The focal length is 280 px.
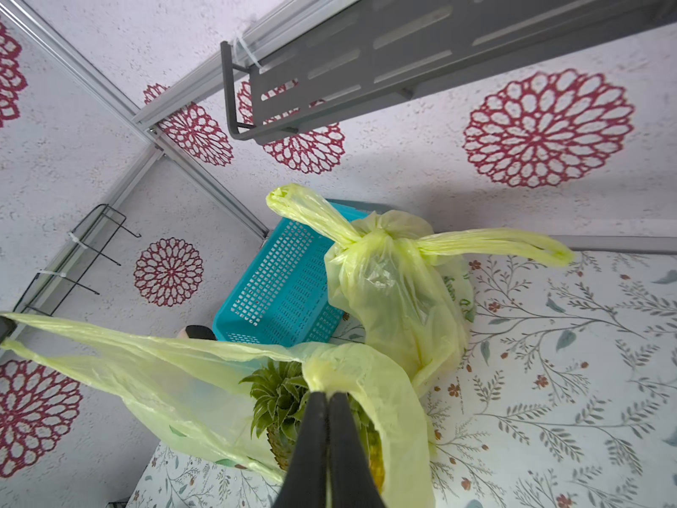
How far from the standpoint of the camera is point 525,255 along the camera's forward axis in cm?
27.0

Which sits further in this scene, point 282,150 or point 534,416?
point 282,150

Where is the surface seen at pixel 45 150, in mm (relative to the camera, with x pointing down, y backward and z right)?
(-191, -536, -582)

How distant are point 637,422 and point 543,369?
0.289ft

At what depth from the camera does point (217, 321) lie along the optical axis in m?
0.621

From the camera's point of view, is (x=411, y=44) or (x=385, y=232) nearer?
(x=411, y=44)

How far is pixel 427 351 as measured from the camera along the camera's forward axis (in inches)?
12.98

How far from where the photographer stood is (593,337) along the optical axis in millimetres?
375

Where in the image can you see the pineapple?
(277, 398)

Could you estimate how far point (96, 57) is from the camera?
21.05 inches

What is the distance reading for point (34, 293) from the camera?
1.710 feet

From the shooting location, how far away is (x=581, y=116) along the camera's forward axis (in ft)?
1.085

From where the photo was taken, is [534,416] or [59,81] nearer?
[534,416]

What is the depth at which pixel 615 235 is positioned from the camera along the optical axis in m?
0.435

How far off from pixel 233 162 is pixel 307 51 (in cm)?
41.0

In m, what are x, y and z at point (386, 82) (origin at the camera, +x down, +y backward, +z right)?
(-0.151, -0.268, 0.045)

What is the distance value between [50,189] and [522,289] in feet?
2.892

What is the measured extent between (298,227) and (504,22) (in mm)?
553
